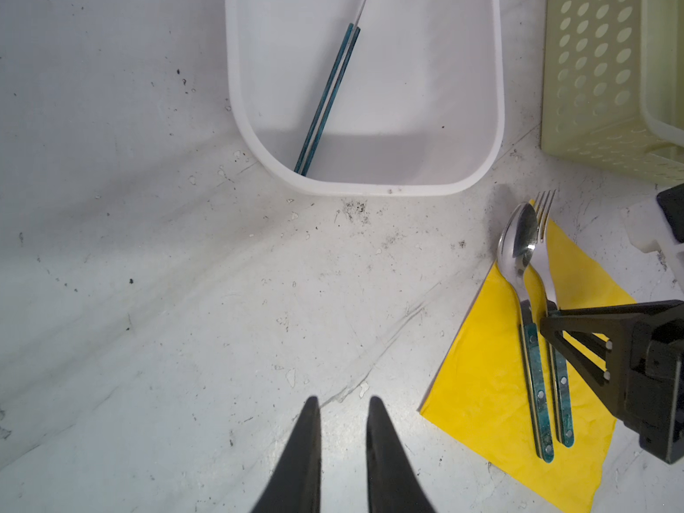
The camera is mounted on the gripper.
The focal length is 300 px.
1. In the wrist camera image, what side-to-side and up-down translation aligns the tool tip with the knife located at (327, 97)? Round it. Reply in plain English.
The gripper is lined up with the knife located at (327, 97) once it moves 1 centimetre to the left and 8 centimetres up.
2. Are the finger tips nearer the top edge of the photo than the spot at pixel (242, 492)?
Yes.
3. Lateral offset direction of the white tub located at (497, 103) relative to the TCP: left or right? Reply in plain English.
Aligning the TCP with the white tub located at (497, 103) requires a shift to the right.
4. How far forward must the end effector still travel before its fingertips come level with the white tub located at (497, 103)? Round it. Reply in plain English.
The gripper's remaining advance to be level with the white tub located at (497, 103) is 14 centimetres.
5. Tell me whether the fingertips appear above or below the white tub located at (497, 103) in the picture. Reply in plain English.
In the picture, the fingertips are below the white tub located at (497, 103).
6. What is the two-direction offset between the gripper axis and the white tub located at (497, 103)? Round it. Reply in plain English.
The sideways and vertical offset from the gripper's axis to the white tub located at (497, 103) is 10 centimetres right and 8 centimetres up.
